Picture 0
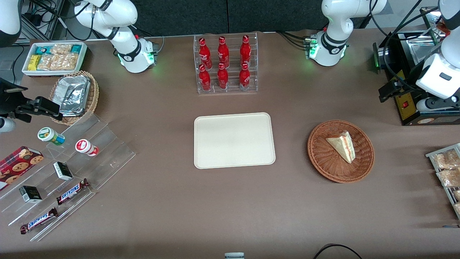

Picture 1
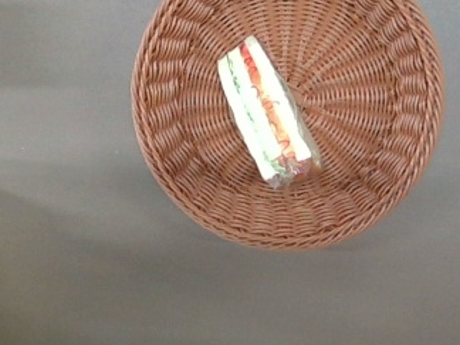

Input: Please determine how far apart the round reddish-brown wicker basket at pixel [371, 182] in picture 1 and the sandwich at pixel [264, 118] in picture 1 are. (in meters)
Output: Around 0.146 meters
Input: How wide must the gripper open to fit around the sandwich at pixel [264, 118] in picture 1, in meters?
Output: Around 0.055 meters
